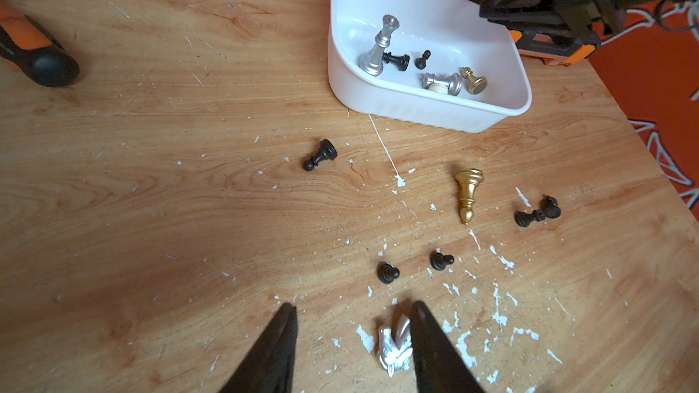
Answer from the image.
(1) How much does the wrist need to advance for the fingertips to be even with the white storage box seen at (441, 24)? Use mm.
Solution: roughly 338 mm
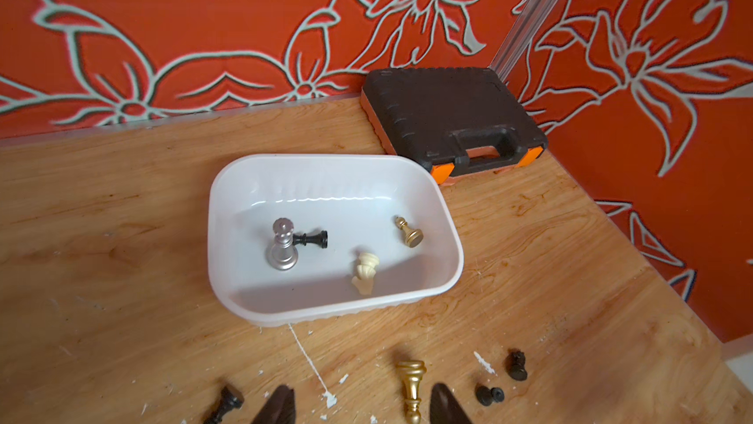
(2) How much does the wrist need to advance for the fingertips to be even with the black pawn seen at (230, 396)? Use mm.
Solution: roughly 96 mm
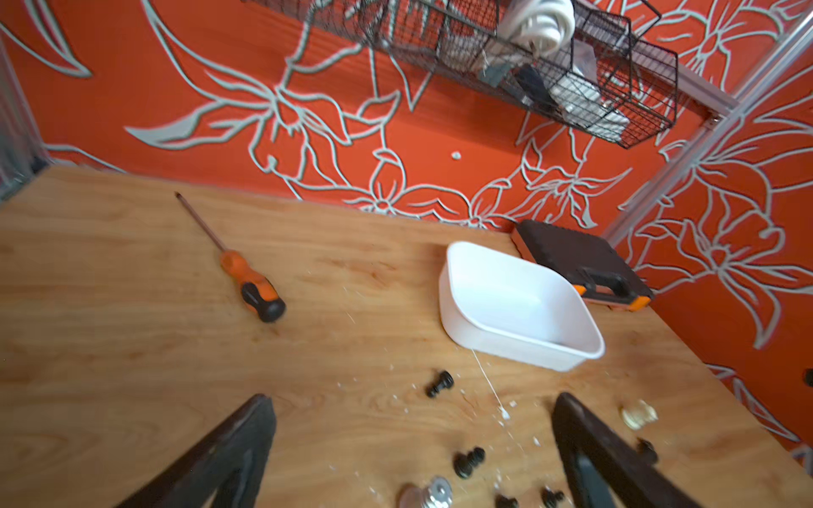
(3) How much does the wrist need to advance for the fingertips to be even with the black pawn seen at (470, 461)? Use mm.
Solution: roughly 94 mm
